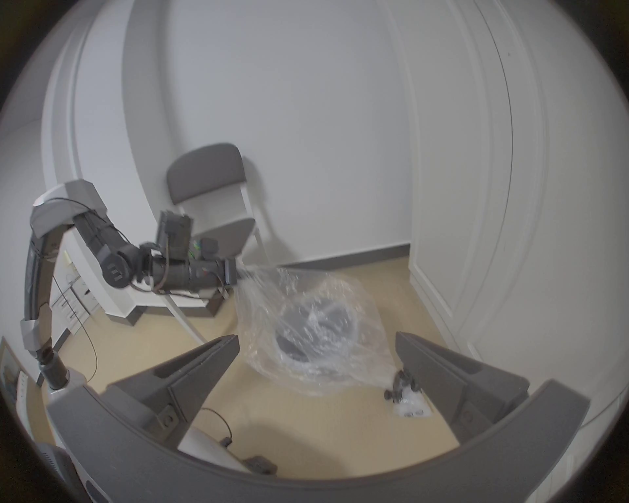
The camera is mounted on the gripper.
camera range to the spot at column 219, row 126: 61 cm.
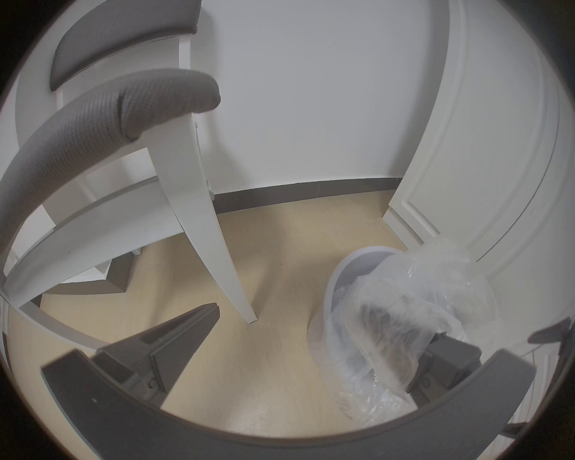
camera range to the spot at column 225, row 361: 28 cm.
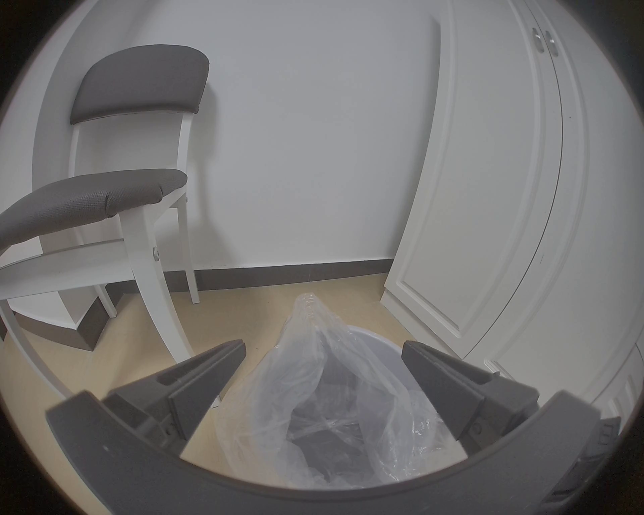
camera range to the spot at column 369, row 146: 59 cm.
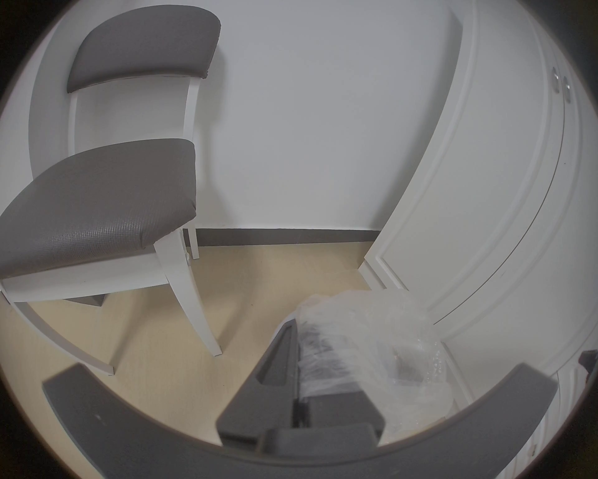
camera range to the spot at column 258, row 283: 58 cm.
